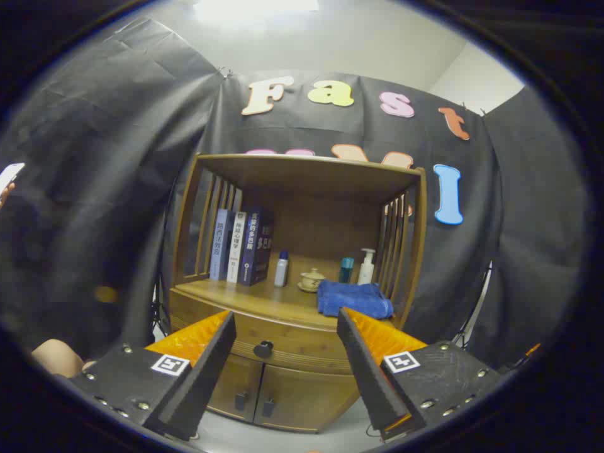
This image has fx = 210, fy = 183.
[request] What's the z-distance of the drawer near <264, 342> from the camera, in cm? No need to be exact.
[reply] 34 cm
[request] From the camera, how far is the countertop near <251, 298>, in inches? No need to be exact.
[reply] 19 in
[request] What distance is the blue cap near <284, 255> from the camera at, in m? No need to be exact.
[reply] 0.66 m
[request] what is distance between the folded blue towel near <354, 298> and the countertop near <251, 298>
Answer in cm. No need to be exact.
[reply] 25 cm
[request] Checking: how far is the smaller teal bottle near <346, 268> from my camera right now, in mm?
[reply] 637 mm
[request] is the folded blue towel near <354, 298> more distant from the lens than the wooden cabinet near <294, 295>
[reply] no
